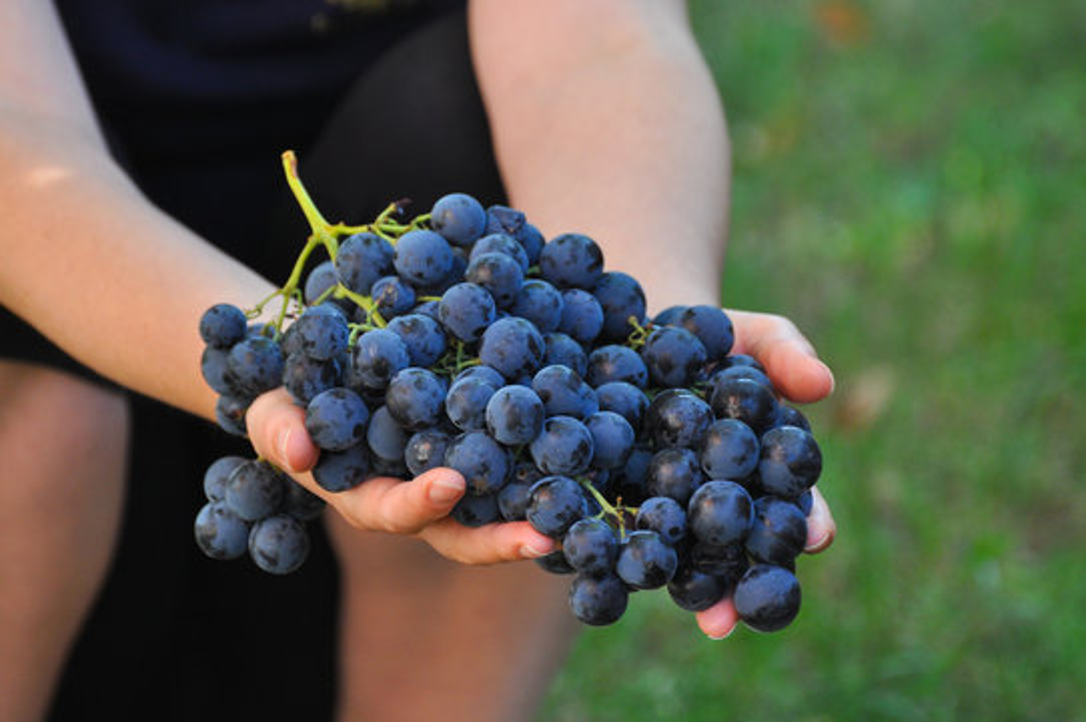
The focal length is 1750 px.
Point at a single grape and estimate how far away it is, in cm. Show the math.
Position in the image: (788, 462)
Edges: (786, 498), (792, 428)
Span in the image = √((792 − 786)² + (498 − 428)²) = 70 px
Physical span ≈ 2.0 cm
Depth = focal length × physical span ÷ span in the image = 1750 × 2.0 ÷ 70 = 50.0 cm
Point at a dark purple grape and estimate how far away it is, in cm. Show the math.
Position in the image: (744, 404)
Edges: (712, 392), (776, 416)
Span in the image = √((776 − 712)² + (416 − 392)²) = 68 px
Physical span ≈ 2.0 cm
Depth = focal length × physical span ÷ span in the image = 1750 × 2.0 ÷ 68 = 51.5 cm
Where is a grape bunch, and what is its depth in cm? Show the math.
Position in the image: (515, 408)
Edges: (203, 317), (810, 498)
Span in the image = √((810 − 203)² + (498 − 317)²) = 633 px
Physical span ≈ 18.3 cm
Depth = focal length × physical span ÷ span in the image = 1750 × 18.3 ÷ 633 = 50.6 cm
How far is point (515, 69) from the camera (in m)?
0.711
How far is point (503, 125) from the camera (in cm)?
70.7
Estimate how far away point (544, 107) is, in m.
0.711
